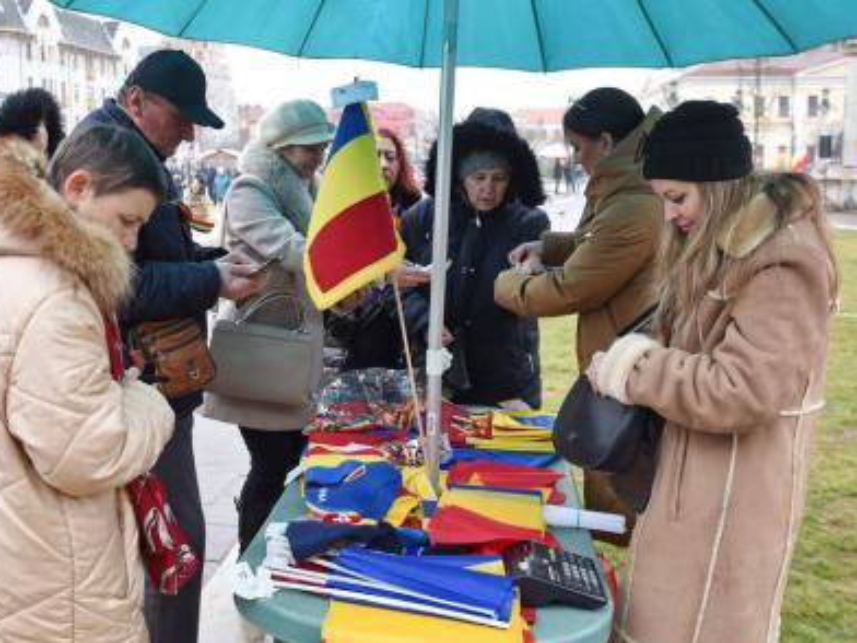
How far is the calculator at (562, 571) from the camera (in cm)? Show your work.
Edge pixels: (508, 573), (602, 577)
Actual span ≈ 18.4 cm
Span in pixels = √((602 - 508)² + (577 - 573)²) = 94 px
Focal length ≈ 950 px
Distance from the camera = focal length · actual span / span in pixels = 950 · 18.4 / 94 = 186.0 cm
